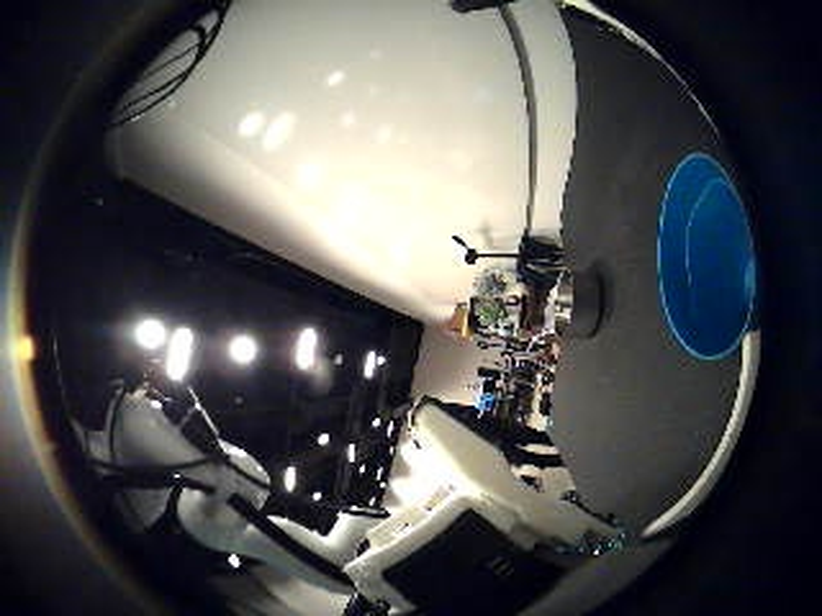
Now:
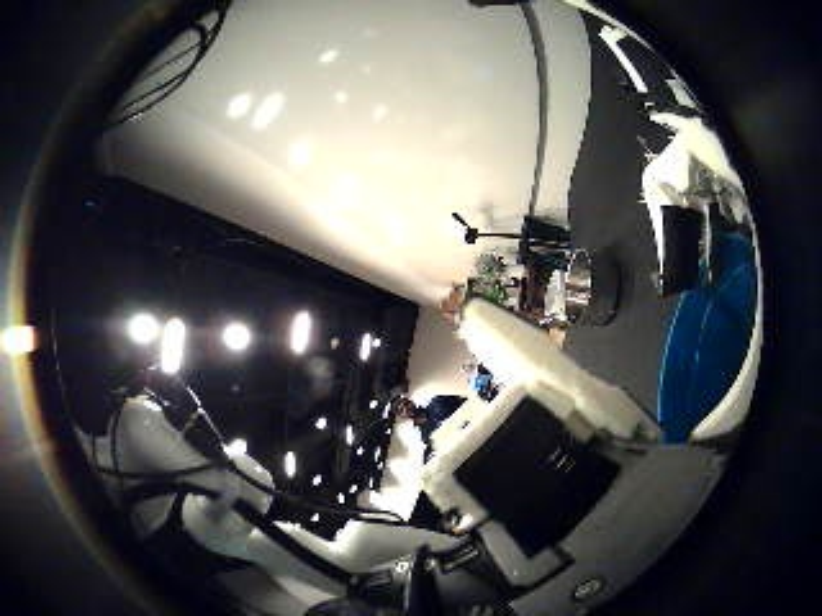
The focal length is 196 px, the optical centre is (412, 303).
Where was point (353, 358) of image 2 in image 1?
[356, 375]
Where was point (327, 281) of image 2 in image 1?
[332, 298]
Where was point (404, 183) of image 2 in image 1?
[405, 207]
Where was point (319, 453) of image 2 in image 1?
[320, 469]
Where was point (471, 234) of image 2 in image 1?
[471, 255]
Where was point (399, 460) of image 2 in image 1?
[401, 480]
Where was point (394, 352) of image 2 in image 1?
[397, 371]
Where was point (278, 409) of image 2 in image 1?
[280, 423]
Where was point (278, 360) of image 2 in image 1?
[282, 375]
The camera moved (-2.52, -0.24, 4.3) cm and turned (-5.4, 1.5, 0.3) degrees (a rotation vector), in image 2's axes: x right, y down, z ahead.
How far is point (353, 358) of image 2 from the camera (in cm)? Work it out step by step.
In image 1: (356, 375)
Lens distortion: small
Corrected for the turn = (356, 375) rotated by (5.4, -1.5, -0.3) degrees = (352, 355)
Shift in y = 355 - 358 = -3 px, too small to triangulate
Depth by eye ≈ 432.4 cm
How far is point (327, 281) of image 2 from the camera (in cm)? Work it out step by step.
In image 1: (332, 298)
Lens distortion: small
Corrected for the turn = (332, 298) rotated by (5.4, -1.5, -0.3) degrees = (325, 280)
Shift in x = 325 - 327 = -2 px, too small to triangulate
Depth by eye ≈ 342.5 cm
